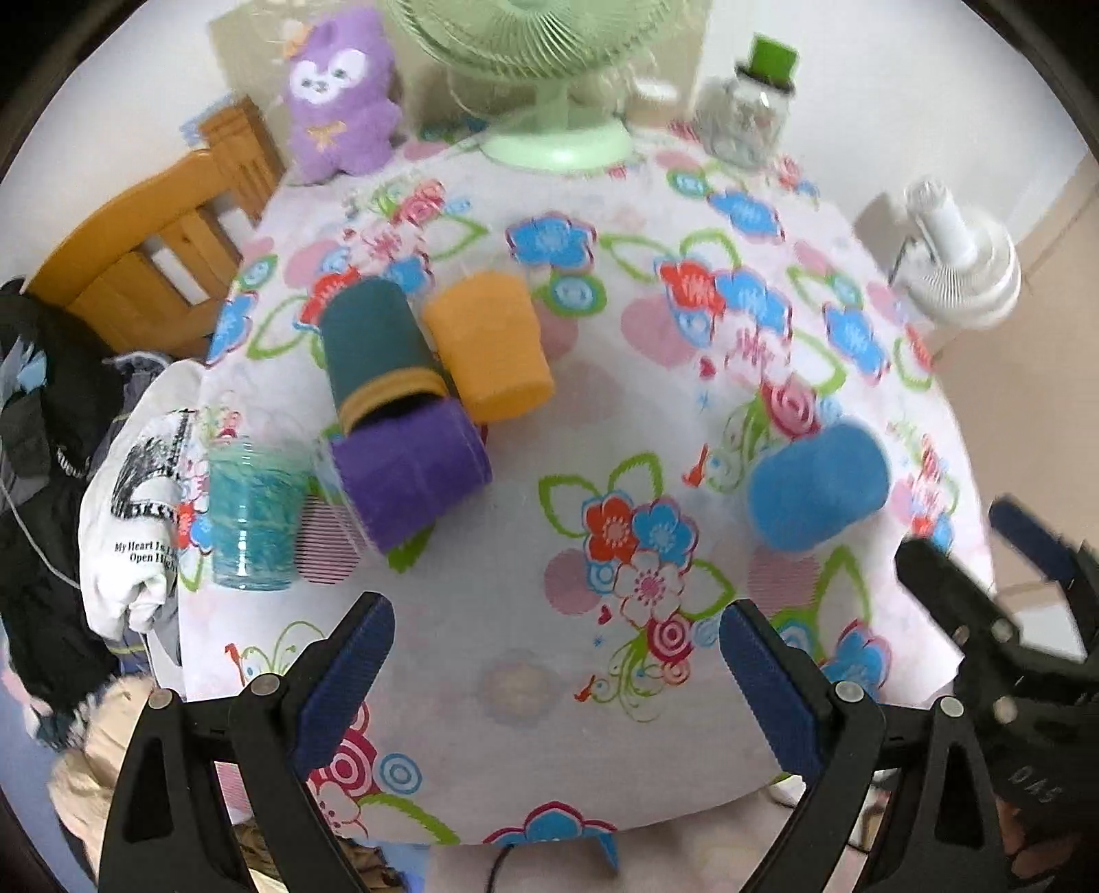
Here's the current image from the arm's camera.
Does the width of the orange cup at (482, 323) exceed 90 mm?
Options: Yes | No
No
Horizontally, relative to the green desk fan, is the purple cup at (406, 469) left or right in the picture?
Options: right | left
left
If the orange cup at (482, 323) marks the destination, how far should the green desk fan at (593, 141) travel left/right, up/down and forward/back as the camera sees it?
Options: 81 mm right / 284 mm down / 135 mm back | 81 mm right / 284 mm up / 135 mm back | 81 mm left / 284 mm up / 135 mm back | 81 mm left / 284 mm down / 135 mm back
81 mm left / 284 mm down / 135 mm back
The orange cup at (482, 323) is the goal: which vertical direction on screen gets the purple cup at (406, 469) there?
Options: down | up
up
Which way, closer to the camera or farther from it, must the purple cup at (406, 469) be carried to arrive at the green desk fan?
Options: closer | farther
farther
